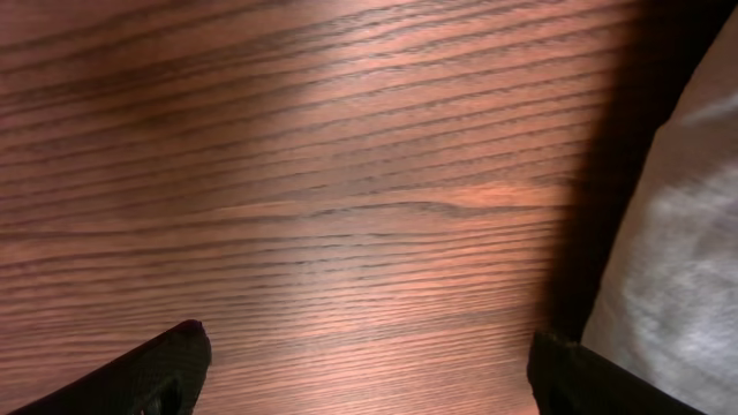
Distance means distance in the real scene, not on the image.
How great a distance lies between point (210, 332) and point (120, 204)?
70 millimetres

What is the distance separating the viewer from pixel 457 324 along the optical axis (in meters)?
0.198

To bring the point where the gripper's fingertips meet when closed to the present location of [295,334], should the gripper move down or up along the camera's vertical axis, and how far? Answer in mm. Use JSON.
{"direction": "down", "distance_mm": 28}

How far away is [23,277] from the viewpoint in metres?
0.145

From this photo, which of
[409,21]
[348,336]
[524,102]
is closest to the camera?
[409,21]

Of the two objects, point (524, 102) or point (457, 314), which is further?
point (457, 314)

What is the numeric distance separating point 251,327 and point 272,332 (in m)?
0.010

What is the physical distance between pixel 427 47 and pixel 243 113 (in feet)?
0.231

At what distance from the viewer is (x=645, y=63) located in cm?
15.4

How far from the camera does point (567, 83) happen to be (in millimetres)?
152

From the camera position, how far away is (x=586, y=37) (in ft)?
0.475

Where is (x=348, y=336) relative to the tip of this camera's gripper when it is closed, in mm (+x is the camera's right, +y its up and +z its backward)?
(-10, -30, -93)

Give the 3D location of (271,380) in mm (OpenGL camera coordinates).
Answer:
(-51, -89, -192)

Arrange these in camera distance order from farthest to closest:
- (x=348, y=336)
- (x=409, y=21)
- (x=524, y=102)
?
(x=348, y=336) > (x=524, y=102) > (x=409, y=21)

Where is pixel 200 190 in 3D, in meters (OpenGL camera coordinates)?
(-0.065, 0.007, -0.143)

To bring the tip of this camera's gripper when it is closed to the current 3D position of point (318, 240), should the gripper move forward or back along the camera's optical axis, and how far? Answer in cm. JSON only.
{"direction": "forward", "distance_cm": 6.6}

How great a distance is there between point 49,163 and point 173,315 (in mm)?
76

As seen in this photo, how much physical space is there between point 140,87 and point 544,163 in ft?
0.529

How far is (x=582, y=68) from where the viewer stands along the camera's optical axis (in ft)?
0.493

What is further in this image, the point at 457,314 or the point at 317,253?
the point at 457,314

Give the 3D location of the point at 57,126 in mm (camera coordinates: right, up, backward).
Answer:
(-106, 28, -125)

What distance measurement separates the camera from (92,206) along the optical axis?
13.8 cm

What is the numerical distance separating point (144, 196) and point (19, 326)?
0.082 meters

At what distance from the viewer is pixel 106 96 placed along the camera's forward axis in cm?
12.4

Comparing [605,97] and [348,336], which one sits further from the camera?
[348,336]

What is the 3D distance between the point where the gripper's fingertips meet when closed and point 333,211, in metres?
0.072

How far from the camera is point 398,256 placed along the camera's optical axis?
17.3 centimetres
